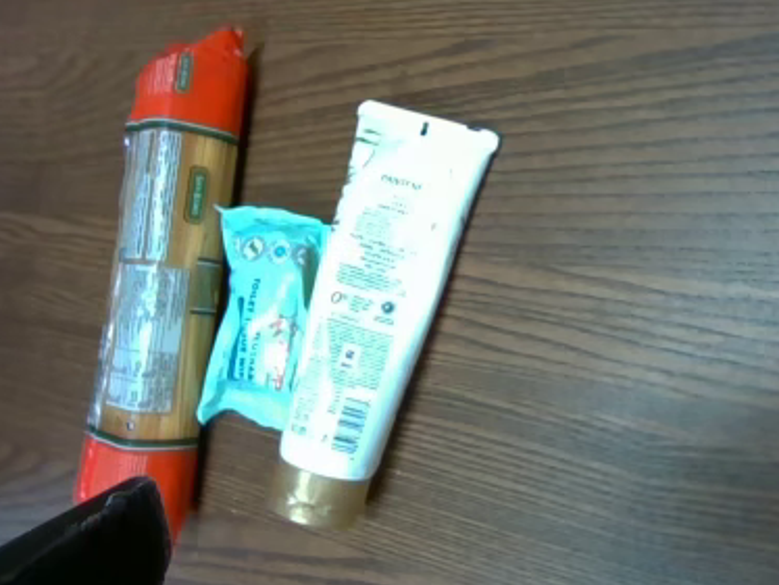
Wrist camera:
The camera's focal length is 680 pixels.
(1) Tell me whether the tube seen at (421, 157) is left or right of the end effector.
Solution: Confirmed: left.
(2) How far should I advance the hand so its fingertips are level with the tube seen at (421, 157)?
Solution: Approx. 26.9 centimetres.
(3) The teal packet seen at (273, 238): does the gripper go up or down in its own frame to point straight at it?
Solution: The gripper should go down.
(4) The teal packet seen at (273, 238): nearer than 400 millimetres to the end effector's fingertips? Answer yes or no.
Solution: Yes.
